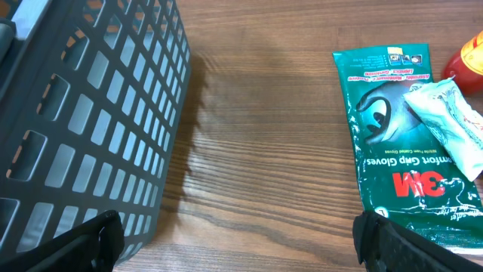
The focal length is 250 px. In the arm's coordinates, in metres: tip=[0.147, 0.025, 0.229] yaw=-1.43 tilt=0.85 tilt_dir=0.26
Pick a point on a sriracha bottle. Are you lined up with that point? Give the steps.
Sriracha bottle: pixel (465, 63)
Going straight down, the gripper lands at: (266, 232)
Gap right in the image ≈ 0.267 m
Gap up in the image ≈ 0.205 m
Image right, in the arm's axes = (cos(yaw), sin(yaw)) = (cos(-1.43), sin(-1.43)) = (0.140, -0.990)
Image up, in the arm's axes = (-sin(yaw), cos(yaw)) = (0.990, 0.140)
Move = gap right × image right + gap up × image up = 0.267 × (0.140, -0.990) + 0.205 × (0.990, 0.140) = (0.240, -0.236) m
Goal = tip + move = (0.147, 0.025) + (0.240, -0.236) = (0.387, -0.211) m
Length of the move = √(0.240² + (-0.236)²) = 0.337 m
Lined up (within 0.02 m)? 0.337 ≥ 0.02, so no
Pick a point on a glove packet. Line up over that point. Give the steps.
Glove packet: pixel (416, 190)
Going straight down, the gripper lands at: (266, 232)
Gap right in the image ≈ 0.188 m
Gap up in the image ≈ 0.048 m
Image right, in the arm's axes = (cos(yaw), sin(yaw)) = (cos(-1.43), sin(-1.43)) = (0.140, -0.990)
Image up, in the arm's axes = (-sin(yaw), cos(yaw)) = (0.990, 0.140)
Move = gap right × image right + gap up × image up = 0.188 × (0.140, -0.990) + 0.048 × (0.990, 0.140) = (0.074, -0.179) m
Goal = tip + move = (0.147, 0.025) + (0.074, -0.179) = (0.221, -0.154) m
Length of the move = √(0.074² + (-0.179)²) = 0.194 m
Lined up already (within 0.02 m)? 0.194 ≥ 0.02, so no
